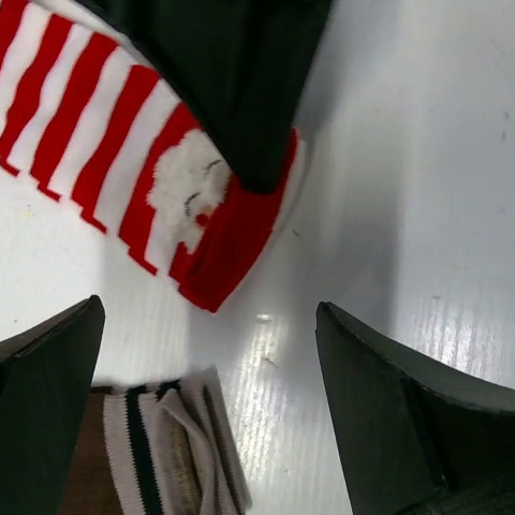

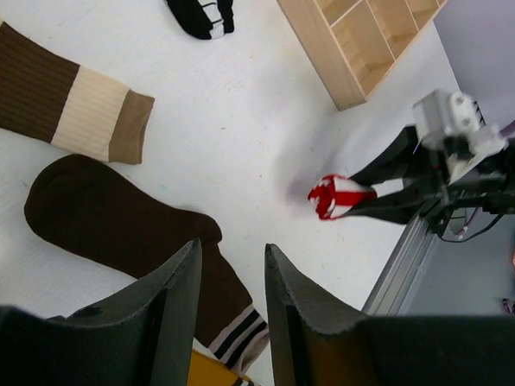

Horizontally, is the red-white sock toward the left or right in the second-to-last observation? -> Left
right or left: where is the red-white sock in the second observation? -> Right
